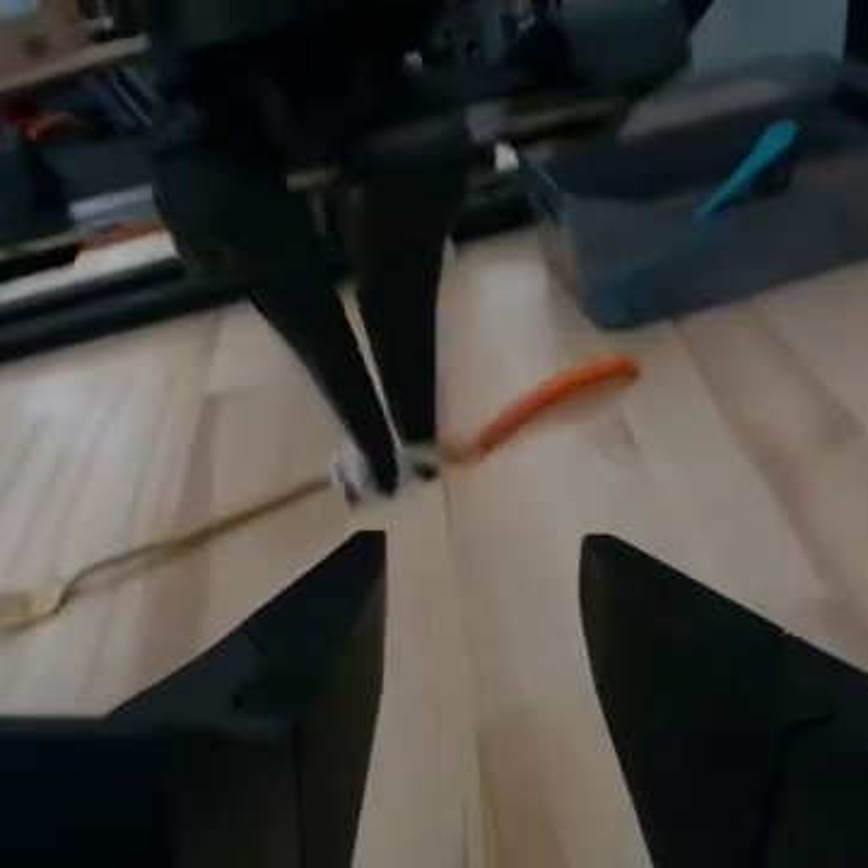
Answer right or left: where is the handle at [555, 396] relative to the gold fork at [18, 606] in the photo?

Right.

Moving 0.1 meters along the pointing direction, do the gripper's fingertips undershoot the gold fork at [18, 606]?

Yes.

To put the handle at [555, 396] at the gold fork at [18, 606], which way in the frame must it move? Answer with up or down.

Down.

